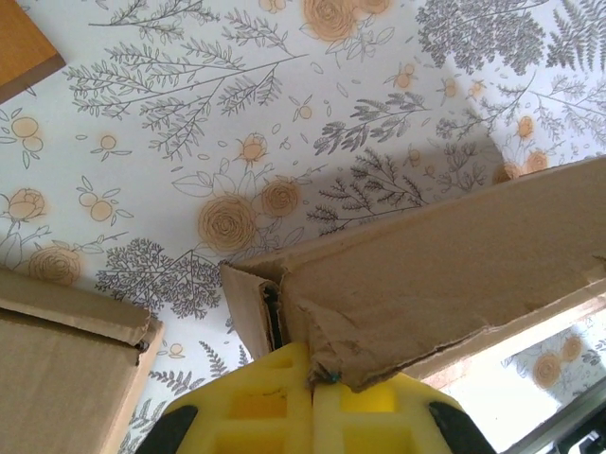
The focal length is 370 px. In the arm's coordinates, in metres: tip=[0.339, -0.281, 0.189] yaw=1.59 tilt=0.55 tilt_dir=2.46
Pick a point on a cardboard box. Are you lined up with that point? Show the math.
Cardboard box: pixel (80, 349)
Spot straight below the gripper: (219, 271)
Offset right in the image ≈ -0.075 m
Offset up in the image ≈ -0.027 m
Image right, in the arm's axes = (cos(yaw), sin(yaw)) = (cos(1.59), sin(1.59)) = (-0.019, 1.000)
Image up, in the arm's axes = (-sin(yaw), cos(yaw)) = (-1.000, -0.019)
Move = offset right × image right + offset up × image up = -0.075 × (-0.019, 1.000) + (-0.027) × (-1.000, -0.019) = (0.028, -0.074) m
Goal = tip + move = (0.339, -0.281) + (0.028, -0.074) = (0.367, -0.355) m
Length of the move = √(0.028² + (-0.074)²) = 0.079 m
Lined up (within 0.02 m)? 0.079 ≥ 0.02, so no
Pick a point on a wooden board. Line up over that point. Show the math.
Wooden board: pixel (30, 59)
Spot straight below the gripper: (219, 271)
Offset right in the image ≈ -0.099 m
Offset up in the image ≈ 0.123 m
Image right, in the arm's axes = (cos(yaw), sin(yaw)) = (cos(1.59), sin(1.59)) = (-0.019, 1.000)
Image up, in the arm's axes = (-sin(yaw), cos(yaw)) = (-1.000, -0.019)
Move = offset right × image right + offset up × image up = -0.099 × (-0.019, 1.000) + 0.123 × (-1.000, -0.019) = (-0.121, -0.101) m
Goal = tip + move = (0.339, -0.281) + (-0.121, -0.101) = (0.218, -0.382) m
Length of the move = √((-0.121)² + (-0.101)²) = 0.158 m
Already lined up (within 0.02 m)? 0.158 ≥ 0.02, so no
